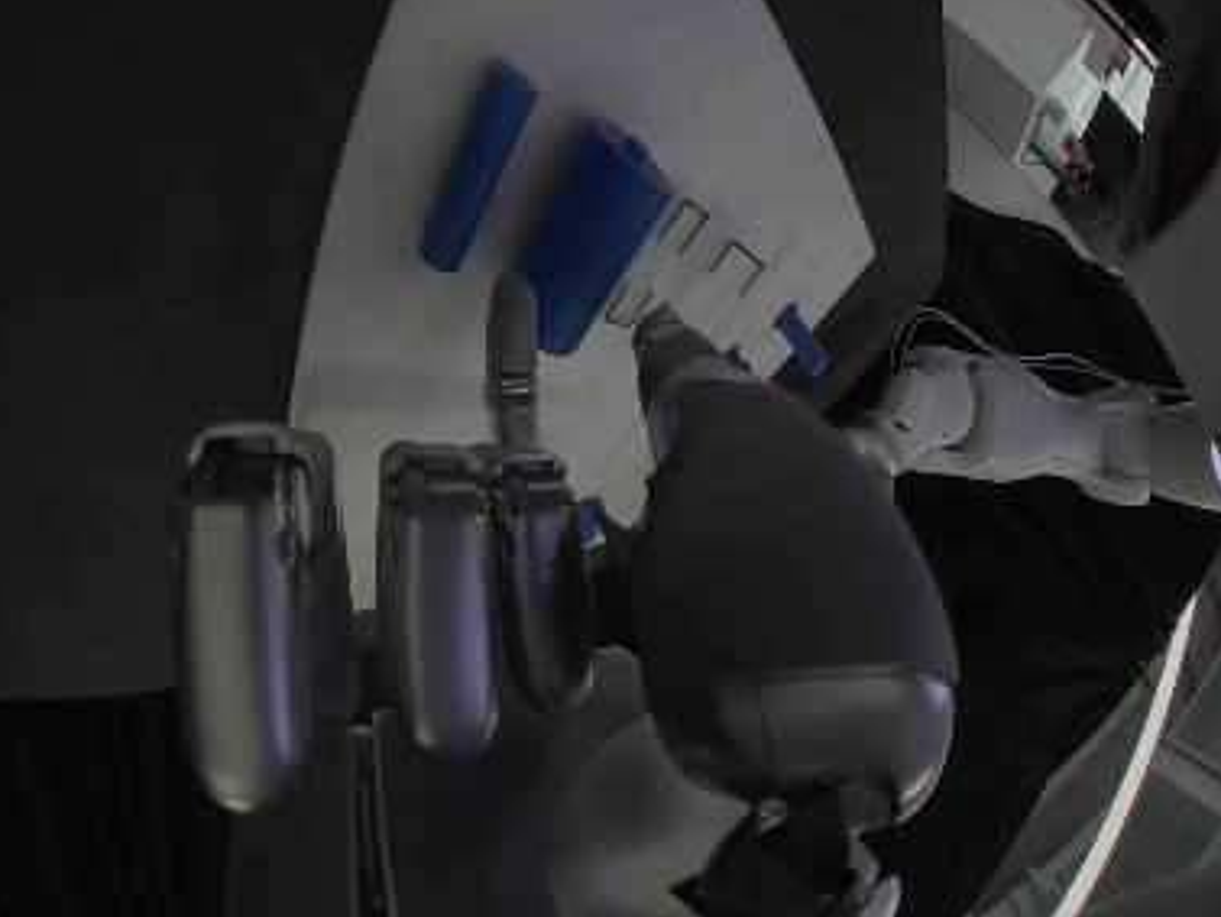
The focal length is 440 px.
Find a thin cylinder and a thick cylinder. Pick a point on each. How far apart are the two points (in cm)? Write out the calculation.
Thin cylinder: pixel (474, 166), depth ≈ 10.7 cm
Thick cylinder: pixel (600, 231), depth ≈ 12.2 cm
Difference across the image ≈ 3.5 cm
Depth difference = 12.2 − 10.7 = 1.5 cm
Total distance = √(difference across the image² + depth difference²) = √(3.5² + 1.5²) = 3.8 cm
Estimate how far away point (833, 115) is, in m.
0.180
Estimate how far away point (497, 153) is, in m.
0.106
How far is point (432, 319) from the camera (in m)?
0.152
